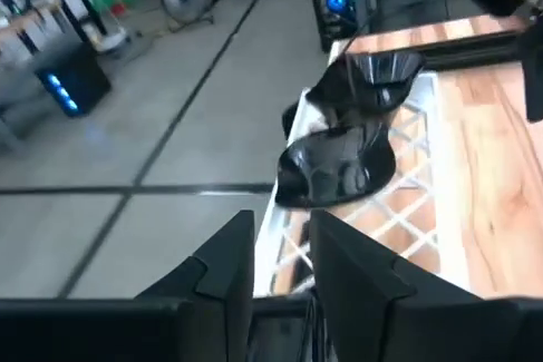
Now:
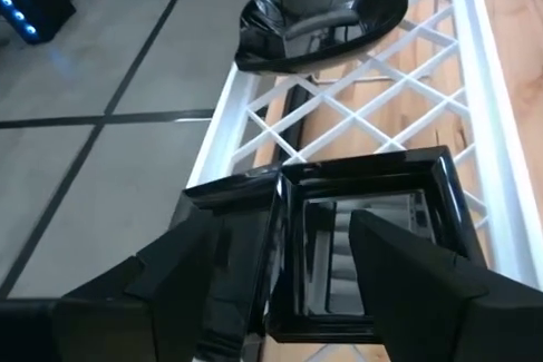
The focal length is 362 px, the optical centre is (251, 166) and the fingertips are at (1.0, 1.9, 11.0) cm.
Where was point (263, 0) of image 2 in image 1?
[299, 159]
